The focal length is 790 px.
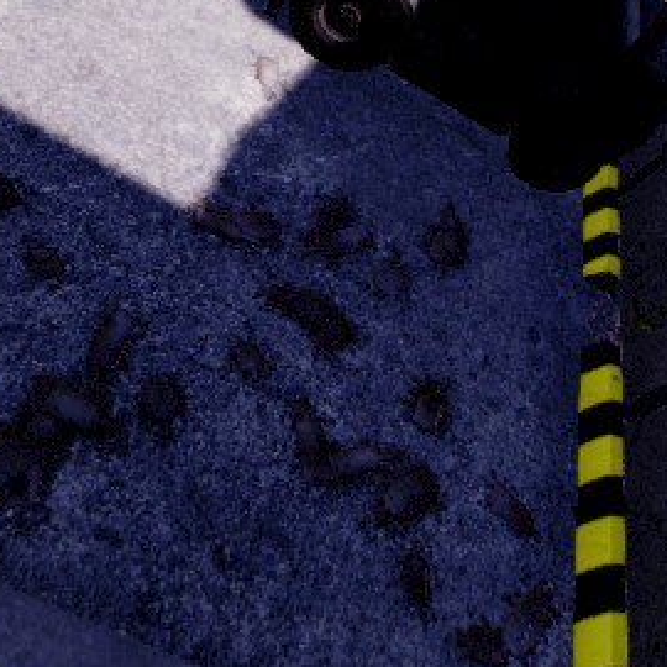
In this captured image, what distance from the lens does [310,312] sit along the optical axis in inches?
159

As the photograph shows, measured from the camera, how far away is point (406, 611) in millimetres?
3569

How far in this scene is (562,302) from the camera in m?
5.07

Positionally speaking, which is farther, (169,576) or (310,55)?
(310,55)

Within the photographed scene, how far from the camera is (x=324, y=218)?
173 inches

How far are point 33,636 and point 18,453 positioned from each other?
0.73 meters

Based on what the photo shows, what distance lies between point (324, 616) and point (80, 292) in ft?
5.54

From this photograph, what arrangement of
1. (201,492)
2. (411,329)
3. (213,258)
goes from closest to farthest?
(201,492)
(213,258)
(411,329)

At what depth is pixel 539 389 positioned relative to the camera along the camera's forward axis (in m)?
4.60

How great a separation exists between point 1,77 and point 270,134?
1508mm

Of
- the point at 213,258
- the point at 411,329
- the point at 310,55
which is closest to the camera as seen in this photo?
the point at 213,258

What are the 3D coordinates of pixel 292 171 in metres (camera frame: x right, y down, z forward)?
(-0.24, -0.94, 4.43)

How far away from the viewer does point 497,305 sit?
4763 mm

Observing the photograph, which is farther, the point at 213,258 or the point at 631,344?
the point at 631,344

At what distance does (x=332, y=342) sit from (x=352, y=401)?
314 millimetres

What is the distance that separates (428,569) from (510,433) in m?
0.95

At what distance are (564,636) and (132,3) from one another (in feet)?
13.2

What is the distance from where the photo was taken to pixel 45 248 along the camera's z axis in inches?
136

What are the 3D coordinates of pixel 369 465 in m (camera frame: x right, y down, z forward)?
(0.15, 0.58, 3.80)

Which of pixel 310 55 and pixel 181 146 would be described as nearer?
pixel 181 146

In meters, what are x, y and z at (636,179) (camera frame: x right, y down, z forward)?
(2.26, -1.19, 5.99)

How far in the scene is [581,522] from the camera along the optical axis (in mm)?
4251

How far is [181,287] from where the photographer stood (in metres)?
3.72
